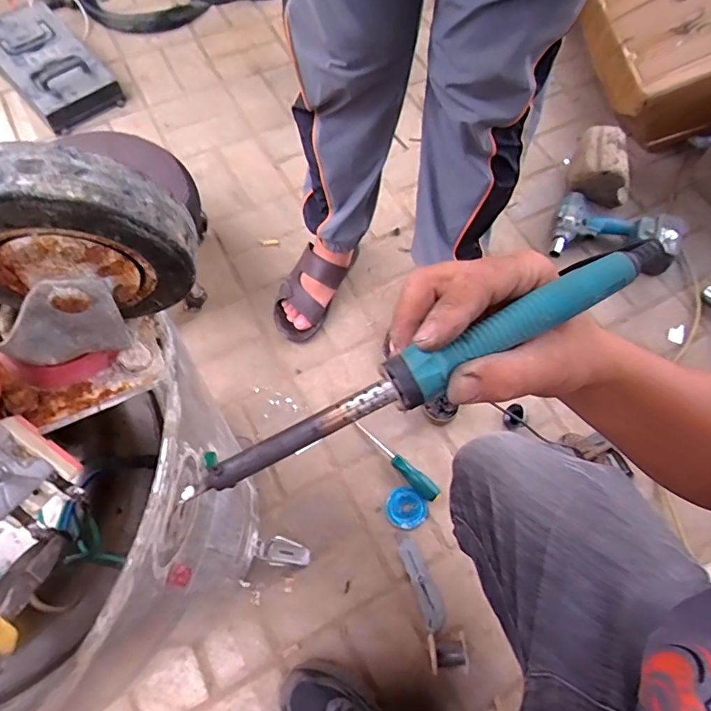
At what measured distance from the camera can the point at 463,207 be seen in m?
0.76

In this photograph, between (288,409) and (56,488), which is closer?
(56,488)

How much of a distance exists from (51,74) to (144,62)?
0.733ft

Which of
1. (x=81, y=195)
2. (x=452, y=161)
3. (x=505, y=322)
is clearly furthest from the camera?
(x=452, y=161)

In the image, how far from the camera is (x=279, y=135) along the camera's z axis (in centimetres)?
116.8

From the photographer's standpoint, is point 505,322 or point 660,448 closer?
point 505,322

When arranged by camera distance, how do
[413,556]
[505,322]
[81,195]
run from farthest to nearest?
[413,556] > [505,322] > [81,195]

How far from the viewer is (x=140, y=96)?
46.54 inches

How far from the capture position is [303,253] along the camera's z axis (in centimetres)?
96.9

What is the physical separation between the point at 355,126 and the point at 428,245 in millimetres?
230

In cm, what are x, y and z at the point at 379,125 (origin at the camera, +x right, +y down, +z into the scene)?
(3.5, -33.7, 72.0)

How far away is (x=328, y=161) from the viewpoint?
0.77 metres

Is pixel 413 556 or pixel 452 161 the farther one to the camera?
pixel 413 556

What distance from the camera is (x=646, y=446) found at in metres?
0.34

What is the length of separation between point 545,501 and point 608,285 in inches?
15.98

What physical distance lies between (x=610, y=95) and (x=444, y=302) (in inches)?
51.08

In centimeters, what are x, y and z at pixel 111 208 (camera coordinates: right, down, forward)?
(-8.8, -5.3, 17.6)

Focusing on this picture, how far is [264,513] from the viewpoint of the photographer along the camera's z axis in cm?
79.8

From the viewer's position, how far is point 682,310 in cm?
98.9

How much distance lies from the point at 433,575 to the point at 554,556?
304 millimetres

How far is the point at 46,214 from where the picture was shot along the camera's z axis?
17.2cm

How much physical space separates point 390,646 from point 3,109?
140.7 cm

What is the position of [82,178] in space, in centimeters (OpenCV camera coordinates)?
(-9.6, -6.2, 17.3)
